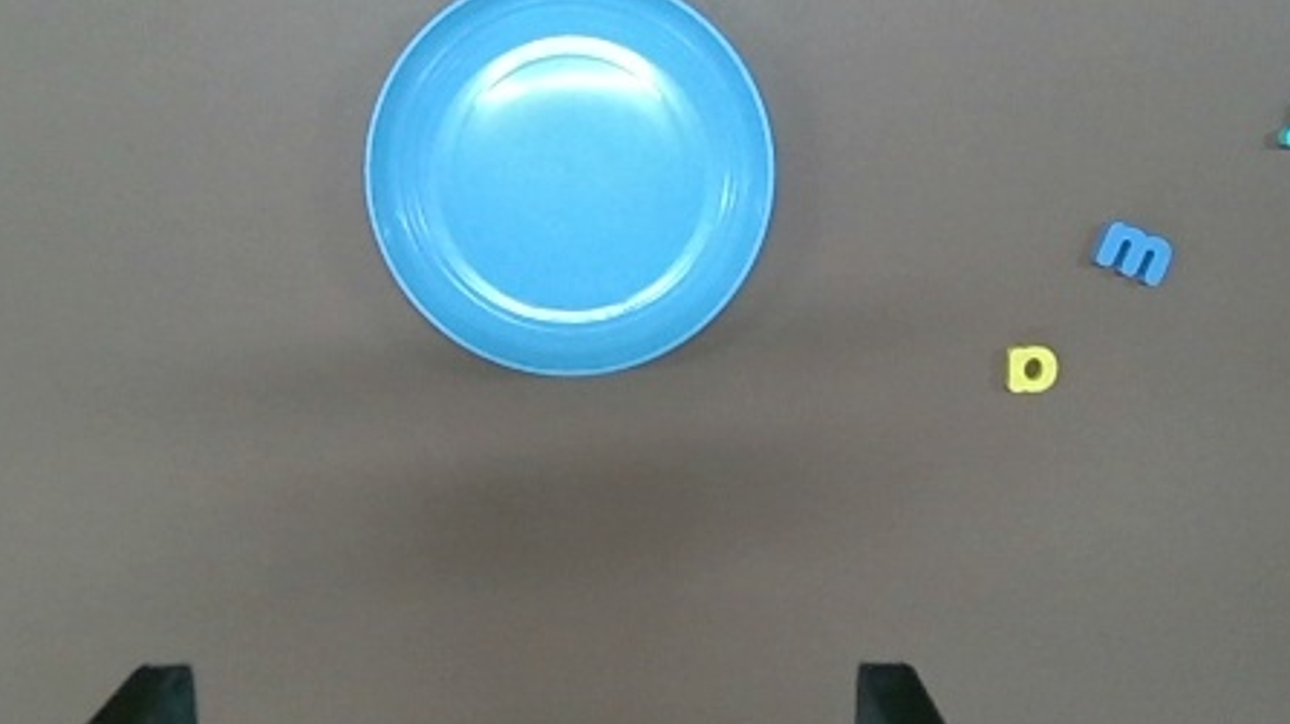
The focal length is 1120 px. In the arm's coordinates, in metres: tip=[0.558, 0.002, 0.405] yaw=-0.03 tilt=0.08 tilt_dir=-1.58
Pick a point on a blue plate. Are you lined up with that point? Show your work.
Blue plate: pixel (569, 139)
Where the gripper would land: (578, 254)
Error right in the image ≈ -0.003 m
Error up in the image ≈ 0.057 m
Image right, in the arm's axes = (cos(yaw), sin(yaw)) = (cos(-0.03), sin(-0.03)) = (1.000, -0.030)
Image up, in the arm's axes = (-sin(yaw), cos(yaw)) = (0.030, 1.000)
Move = error right × image right + error up × image up = -0.003 × (1.000, -0.030) + 0.057 × (0.030, 1.000) = (-0.001, 0.057) m
Goal = tip + move = (0.558, 0.002) + (-0.001, 0.057) = (0.557, 0.059) m
Length of the move = √((-0.001)² + 0.057²) = 0.057 m
Lined up (within 0.02 m)? 0.057 ≥ 0.02, so no
